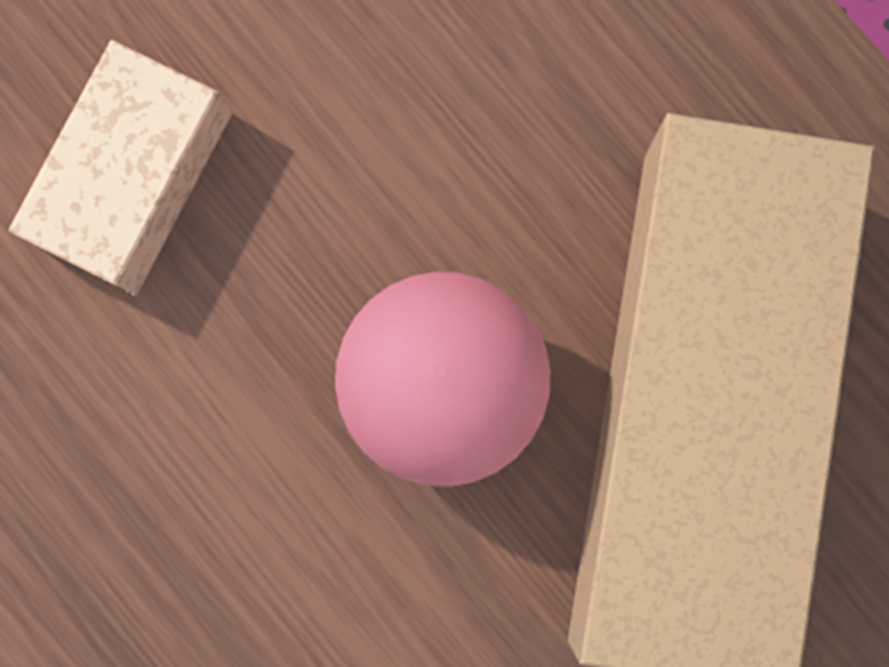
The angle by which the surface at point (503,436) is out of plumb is 38°.
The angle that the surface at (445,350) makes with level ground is 9°.
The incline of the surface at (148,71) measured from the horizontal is 1°.
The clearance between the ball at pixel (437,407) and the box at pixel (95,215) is 6.4 cm.
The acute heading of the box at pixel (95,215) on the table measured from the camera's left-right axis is 63°.
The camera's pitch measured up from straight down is 7°.
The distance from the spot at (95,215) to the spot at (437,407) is 11.5 cm.
